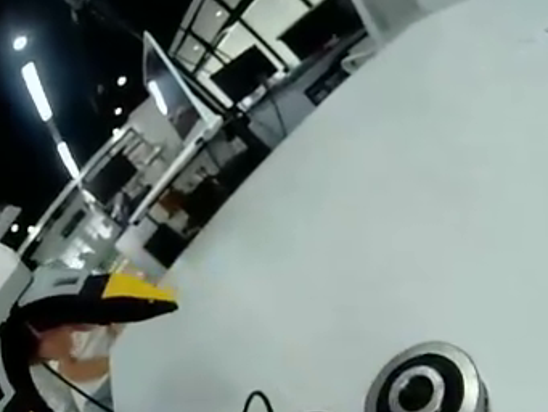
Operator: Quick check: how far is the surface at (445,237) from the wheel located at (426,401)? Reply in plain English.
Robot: Best guess: 10 centimeters.
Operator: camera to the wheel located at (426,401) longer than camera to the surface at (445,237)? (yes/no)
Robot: no
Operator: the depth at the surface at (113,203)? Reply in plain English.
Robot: Approximately 305 centimeters.
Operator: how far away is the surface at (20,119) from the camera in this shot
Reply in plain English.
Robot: Roughly 258 centimeters.
